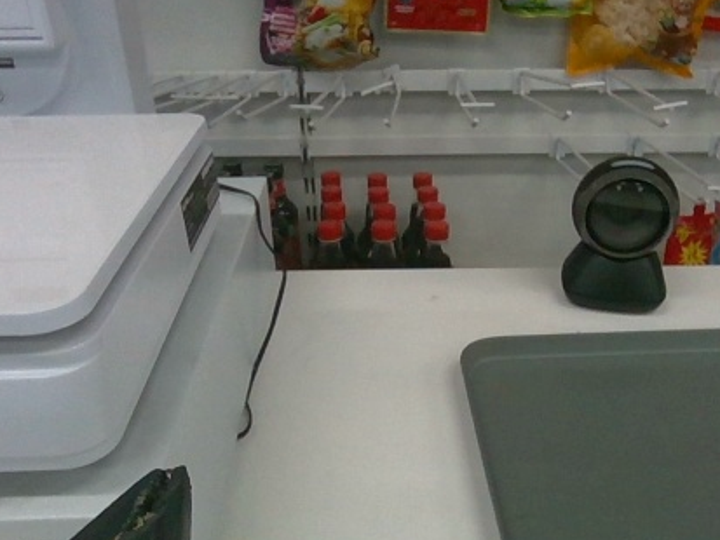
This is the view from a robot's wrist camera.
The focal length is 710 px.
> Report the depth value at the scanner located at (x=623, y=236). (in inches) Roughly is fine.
~25 inches
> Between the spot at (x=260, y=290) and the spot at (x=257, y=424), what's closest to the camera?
The spot at (x=257, y=424)
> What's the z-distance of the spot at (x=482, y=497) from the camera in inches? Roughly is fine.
~17 inches
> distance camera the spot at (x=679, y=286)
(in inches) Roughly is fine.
~27 inches
